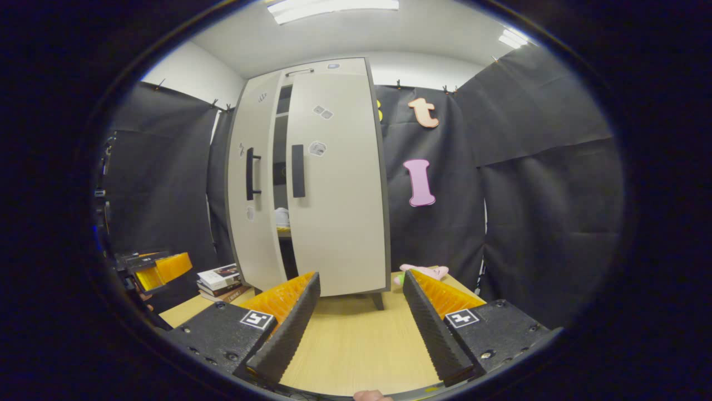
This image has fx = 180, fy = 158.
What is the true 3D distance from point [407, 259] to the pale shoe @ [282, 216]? 821 mm
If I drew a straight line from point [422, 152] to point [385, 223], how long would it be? 737 mm
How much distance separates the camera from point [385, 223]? 513 mm
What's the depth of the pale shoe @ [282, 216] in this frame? 488 mm
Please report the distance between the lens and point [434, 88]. 1094 mm
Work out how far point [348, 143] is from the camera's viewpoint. 479 mm
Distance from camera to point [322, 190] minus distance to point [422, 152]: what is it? -557 mm
